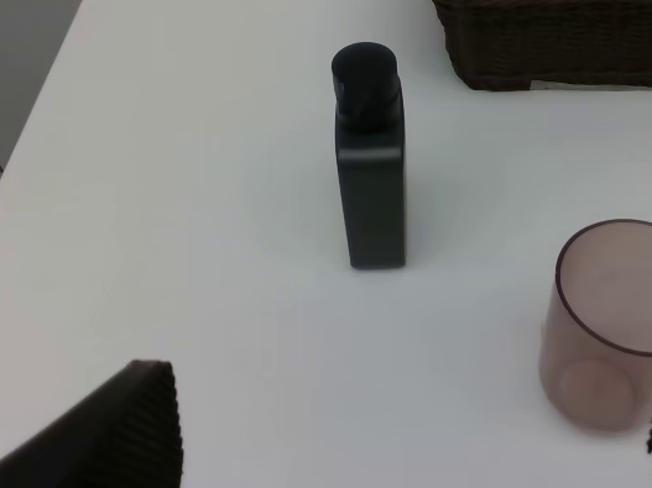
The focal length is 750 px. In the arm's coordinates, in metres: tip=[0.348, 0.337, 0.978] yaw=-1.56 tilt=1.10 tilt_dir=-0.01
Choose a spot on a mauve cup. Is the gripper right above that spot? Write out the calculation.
Mauve cup: at (631, 321)
Where the gripper would land: below the image
Error right in the image ≈ 0.121 m
Error up in the image ≈ 0.130 m
Image right, in the arm's axes = (cos(yaw), sin(yaw)) = (cos(-1.56), sin(-1.56)) = (0.011, -1.000)
Image up, in the arm's axes = (-sin(yaw), cos(yaw)) = (1.000, 0.011)
Move = error right · image right + error up · image up = 0.121 · (0.011, -1.000) + 0.130 · (1.000, 0.011) = (0.131, -0.120) m
Goal = tip + move = (0.348, 0.337) + (0.131, -0.120) = (0.479, 0.217) m
Distance to move = √(0.131² + (-0.120)²) = 0.178 m
Lined up (within 0.02 m)? 0.178 ≥ 0.02, so no
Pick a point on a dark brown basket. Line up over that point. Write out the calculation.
Dark brown basket: at (600, 30)
Where the gripper would land: below the image
Error right in the image ≈ 0.137 m
Error up in the image ≈ 0.329 m
Image right, in the arm's axes = (cos(yaw), sin(yaw)) = (cos(-1.56), sin(-1.56)) = (0.011, -1.000)
Image up, in the arm's axes = (-sin(yaw), cos(yaw)) = (1.000, 0.011)
Move = error right · image right + error up · image up = 0.137 · (0.011, -1.000) + 0.329 · (1.000, 0.011) = (0.331, -0.133) m
Goal = tip + move = (0.348, 0.337) + (0.331, -0.133) = (0.679, 0.204) m
Distance to move = √(0.331² + (-0.133)²) = 0.357 m
Already lined up (within 0.02 m)? 0.357 ≥ 0.02, so no
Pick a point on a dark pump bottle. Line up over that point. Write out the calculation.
Dark pump bottle: at (369, 161)
Where the gripper would land: below the image
Error right in the image ≈ -0.008 m
Error up in the image ≈ 0.183 m
Image right, in the arm's axes = (cos(yaw), sin(yaw)) = (cos(-1.56), sin(-1.56)) = (0.011, -1.000)
Image up, in the arm's axes = (-sin(yaw), cos(yaw)) = (1.000, 0.011)
Move = error right · image right + error up · image up = -0.008 · (0.011, -1.000) + 0.183 · (1.000, 0.011) = (0.183, 0.010) m
Goal = tip + move = (0.348, 0.337) + (0.183, 0.010) = (0.531, 0.347) m
Distance to move = √(0.183² + 0.010²) = 0.183 m
Already lined up (within 0.02 m)? 0.183 ≥ 0.02, so no
